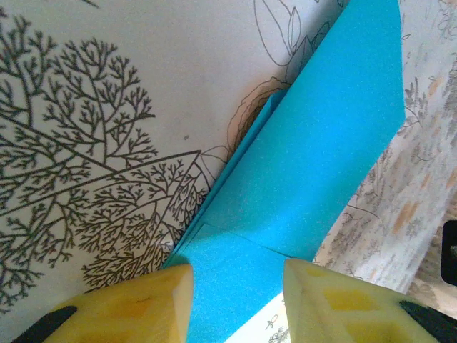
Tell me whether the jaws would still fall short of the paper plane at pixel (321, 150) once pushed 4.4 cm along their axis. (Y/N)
N

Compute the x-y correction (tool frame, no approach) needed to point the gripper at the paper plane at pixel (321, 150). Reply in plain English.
Shift it 3.4 cm right and 3.1 cm up.

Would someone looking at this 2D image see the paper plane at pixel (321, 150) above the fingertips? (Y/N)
Y.

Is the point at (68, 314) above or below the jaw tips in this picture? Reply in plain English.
In the picture, the point at (68, 314) is below the jaw tips.

